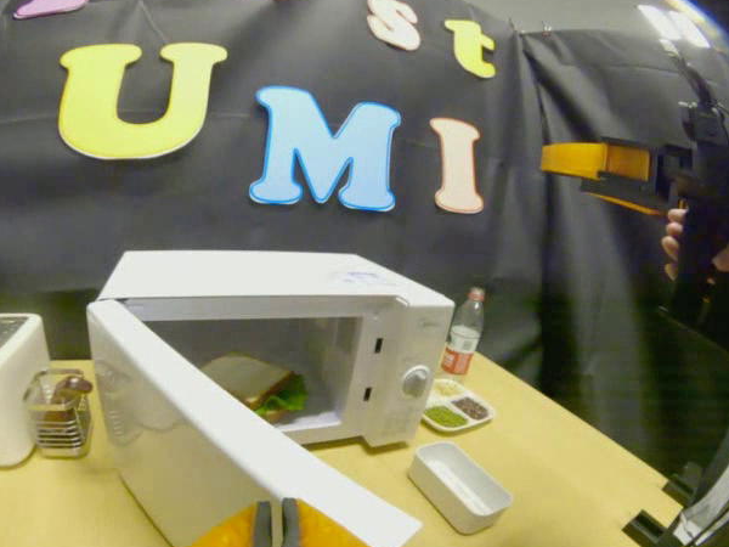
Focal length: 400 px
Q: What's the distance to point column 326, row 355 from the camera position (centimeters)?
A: Estimated at 60.0cm.
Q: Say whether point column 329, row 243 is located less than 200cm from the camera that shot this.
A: yes
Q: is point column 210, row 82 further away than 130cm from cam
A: no
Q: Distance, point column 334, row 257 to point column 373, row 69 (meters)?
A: approx 0.597m
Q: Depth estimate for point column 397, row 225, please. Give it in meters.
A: Depth: 0.996m.
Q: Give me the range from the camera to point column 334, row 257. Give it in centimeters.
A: Close to 70.6cm.
